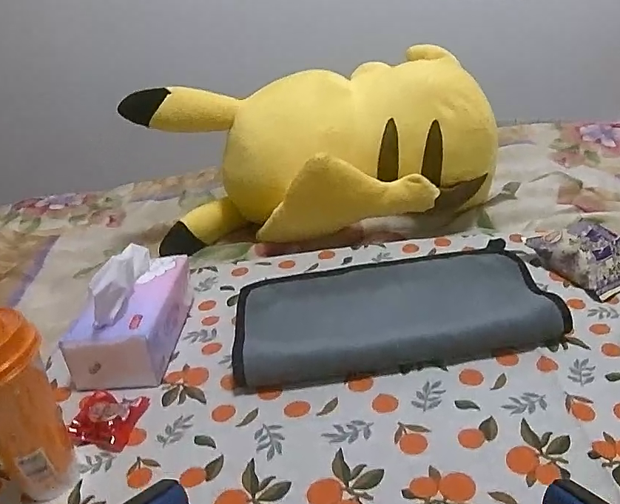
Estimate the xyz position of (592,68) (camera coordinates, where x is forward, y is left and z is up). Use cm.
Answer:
(172.1, -97.6, 70.4)

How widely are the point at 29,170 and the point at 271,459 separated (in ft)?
5.858

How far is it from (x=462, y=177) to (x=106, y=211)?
0.626m

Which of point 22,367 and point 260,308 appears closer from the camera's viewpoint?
point 22,367

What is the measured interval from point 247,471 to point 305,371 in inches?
4.17

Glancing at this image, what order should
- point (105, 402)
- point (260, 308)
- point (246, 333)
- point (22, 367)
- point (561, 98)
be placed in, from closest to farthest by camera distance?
point (22, 367) < point (105, 402) < point (246, 333) < point (260, 308) < point (561, 98)

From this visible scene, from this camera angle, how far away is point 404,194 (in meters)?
0.692

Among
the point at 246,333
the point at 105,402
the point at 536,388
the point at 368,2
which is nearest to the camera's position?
the point at 536,388

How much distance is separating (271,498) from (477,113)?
573 millimetres

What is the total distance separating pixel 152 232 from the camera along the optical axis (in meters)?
0.877

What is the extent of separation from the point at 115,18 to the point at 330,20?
68.6 centimetres

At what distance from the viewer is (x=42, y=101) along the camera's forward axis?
1698 millimetres

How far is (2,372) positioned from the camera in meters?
0.312

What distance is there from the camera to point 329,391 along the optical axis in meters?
0.440

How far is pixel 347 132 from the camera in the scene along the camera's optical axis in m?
0.721

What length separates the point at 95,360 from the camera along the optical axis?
1.527ft

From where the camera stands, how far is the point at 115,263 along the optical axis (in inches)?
18.30

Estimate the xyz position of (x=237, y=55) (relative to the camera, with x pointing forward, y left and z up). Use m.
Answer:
(1.694, 0.242, 0.640)

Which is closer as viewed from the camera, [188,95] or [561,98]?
[188,95]

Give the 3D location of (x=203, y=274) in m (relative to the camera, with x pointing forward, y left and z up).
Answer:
(0.670, 0.131, -0.026)

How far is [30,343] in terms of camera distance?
1.104 feet

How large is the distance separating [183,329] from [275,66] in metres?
1.342
